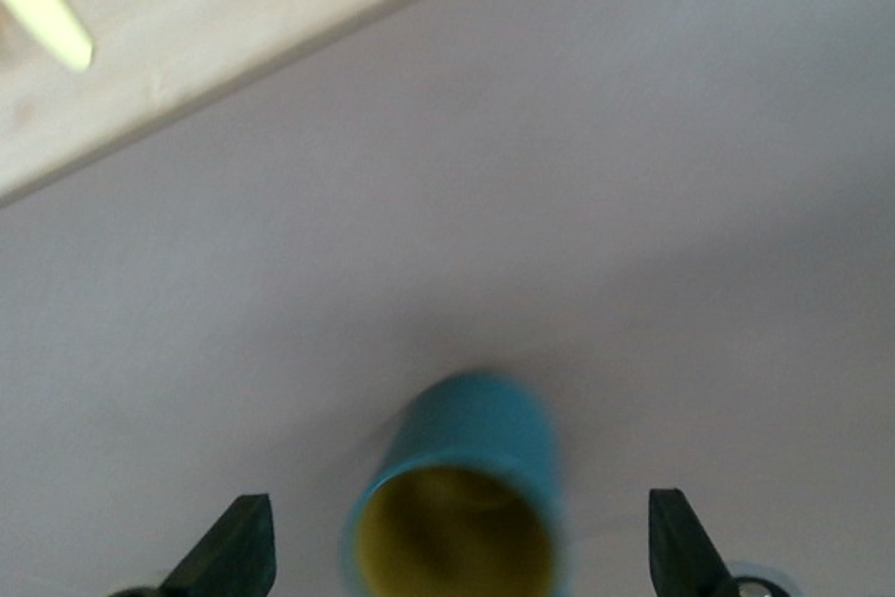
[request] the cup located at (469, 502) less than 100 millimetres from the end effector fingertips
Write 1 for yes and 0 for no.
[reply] 0
